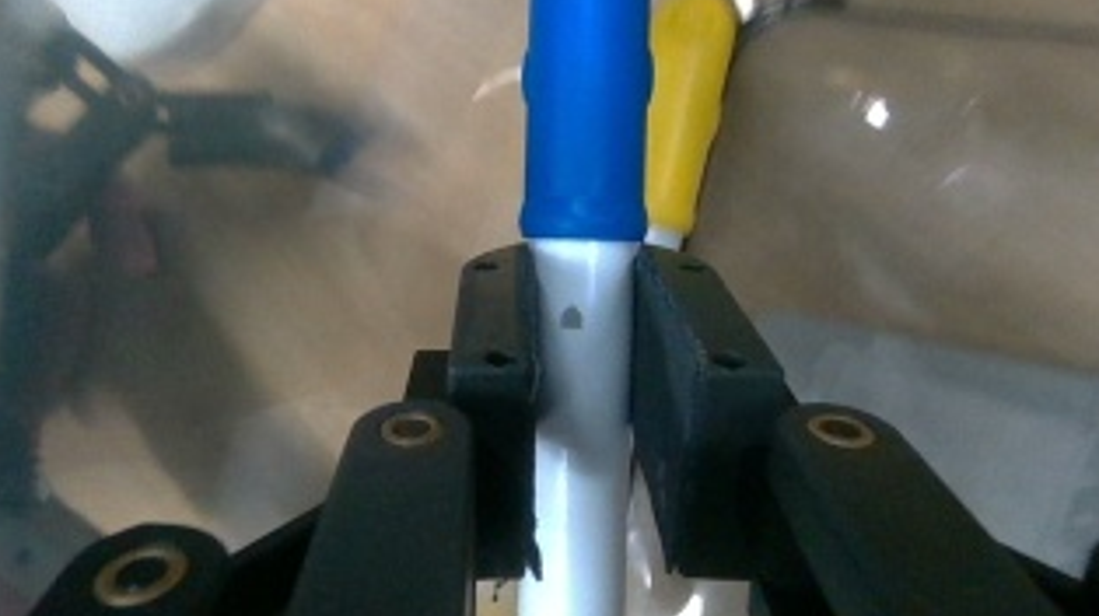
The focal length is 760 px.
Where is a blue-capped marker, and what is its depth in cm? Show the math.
Location: (586, 64)
Endpoints: (527, 61), (650, 66)
Apparent span = √((650 − 527)² + (66 − 61)²) = 123 px
True span ≈ 1.7 cm
Distance = focal length × true span / apparent span = 760 × 1.7 / 123 = 10.5 cm
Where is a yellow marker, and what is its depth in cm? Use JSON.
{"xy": [694, 26], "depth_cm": 14.2}
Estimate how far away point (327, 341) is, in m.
0.194
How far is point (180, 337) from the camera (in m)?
0.211
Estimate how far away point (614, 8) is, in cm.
10.1
